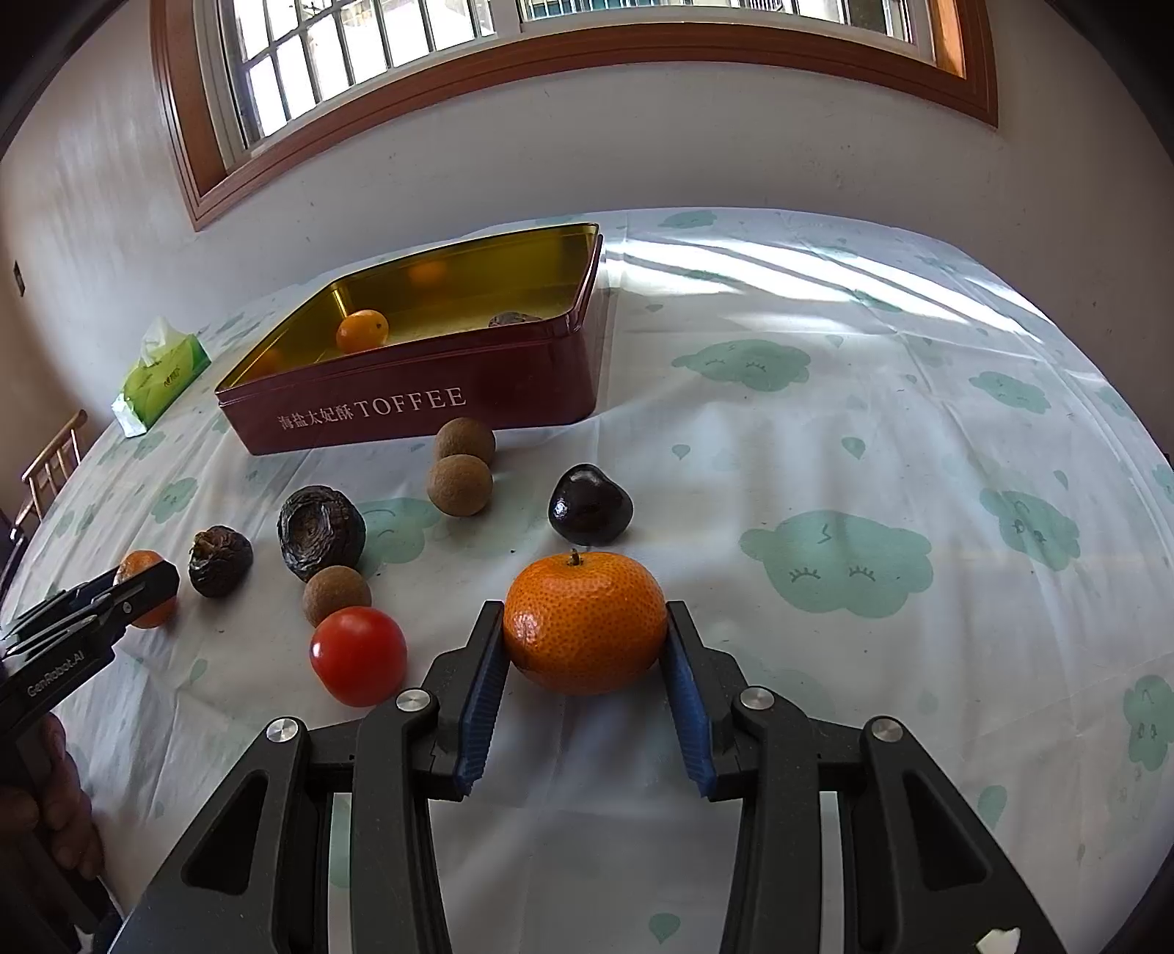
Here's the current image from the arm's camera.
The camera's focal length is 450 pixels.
Prompt: Which way, right or left, should the view swing so the shot moves off the cherry tomato near column 358, row 655 and onto the dark plum-like fruit near column 589, row 505?
Response: right

Prompt: If the dark plum-like fruit near column 589, row 505 stays put and the cherry tomato near column 358, row 655 is nudged so they separate, which way is the cherry tomato near column 358, row 655 nudged, left or right, as the camera sees it?
Response: left

Prompt: Compared with the cherry tomato near column 358, row 655, does the dark plum-like fruit near column 589, row 505 have more room between it and the photo's top edge?
Response: no

